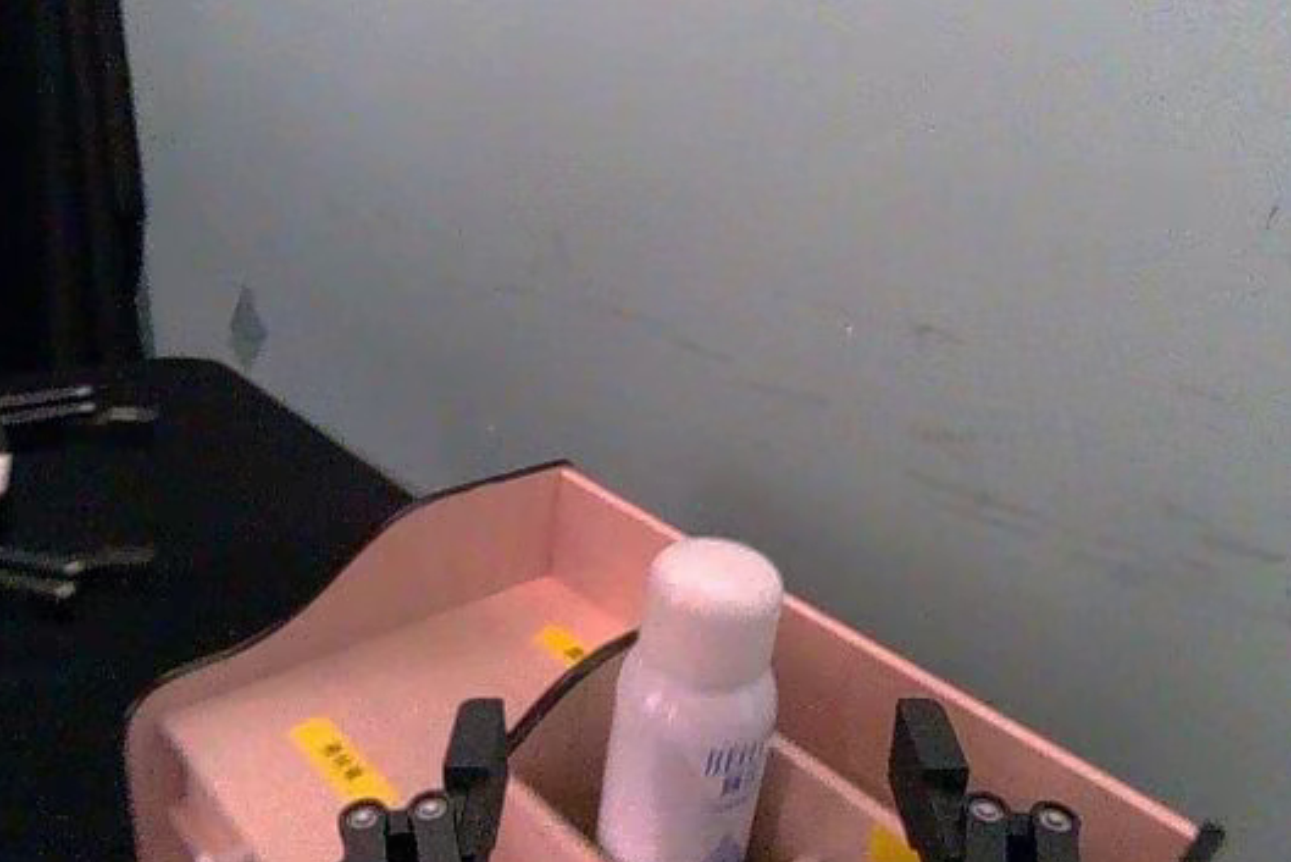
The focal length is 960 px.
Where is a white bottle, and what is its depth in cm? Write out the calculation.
Pixel: (691, 731)
Opposite edges: (614, 713), (773, 738)
Apparent size = √((773 - 614)² + (738 - 713)²) = 161 px
Actual size ≈ 4.3 cm
Depth = focal length × actual size / apparent size = 960 × 4.3 / 161 = 25.6 cm
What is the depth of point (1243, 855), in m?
0.350
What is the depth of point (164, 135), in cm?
88.8
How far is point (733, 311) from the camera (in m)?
0.466
